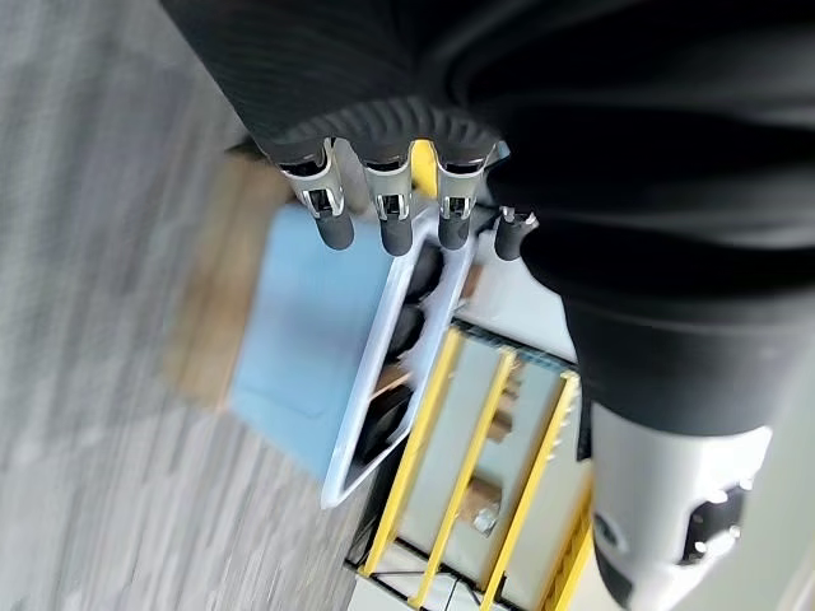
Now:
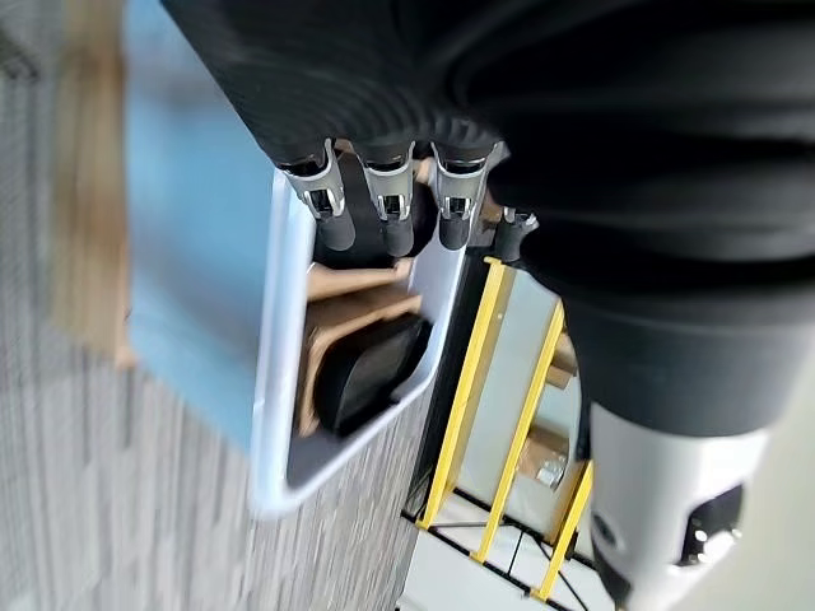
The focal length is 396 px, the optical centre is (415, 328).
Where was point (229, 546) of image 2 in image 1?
[213, 571]
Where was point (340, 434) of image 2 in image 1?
[364, 462]
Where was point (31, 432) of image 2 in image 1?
[119, 456]
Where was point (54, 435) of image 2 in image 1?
[131, 460]
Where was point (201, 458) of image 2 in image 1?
[212, 488]
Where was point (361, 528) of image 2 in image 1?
[309, 571]
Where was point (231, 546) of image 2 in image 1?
[214, 571]
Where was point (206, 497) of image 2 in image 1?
[208, 522]
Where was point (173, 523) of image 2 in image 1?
[181, 543]
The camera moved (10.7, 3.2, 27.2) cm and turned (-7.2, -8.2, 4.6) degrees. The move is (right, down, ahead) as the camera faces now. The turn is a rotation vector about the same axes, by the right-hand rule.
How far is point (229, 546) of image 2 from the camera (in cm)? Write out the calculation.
Same point in image 1: (213, 571)
Lens distortion: small
With the camera's turn undone = (213, 571) rotated by (7.2, 8.2, -4.6) degrees = (306, 508)
Shift in x = 306 − 229 = 77 px
Pixels from centre = 306 − 415 = -109 px
Depth = (focal length × move right − pixels from centre × move ahead) ÷ shift = (396 × 10.7 − (-109) × 27.2) ÷ 77 = (4237.2 − (-2964.8)) ÷ 77 = 7202 ÷ 77 = 93.5 cm
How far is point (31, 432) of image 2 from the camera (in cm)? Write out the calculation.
Same point in image 1: (119, 456)
Lens distortion: small
With the camera's turn undone = (119, 456) rotated by (7.2, 8.2, -4.6) degrees = (215, 413)
Shift in x = 215 − 31 = 184 px
Pixels from centre = 215 − 415 = -200 px
Depth = (focal length × move right − pixels from centre × move ahead) ÷ shift = (396 × 10.7 − (-200) × 27.2) ÷ 184 = (4237.2 − (-5440)) ÷ 184 = 9677.2 ÷ 184 = 52.6 cm
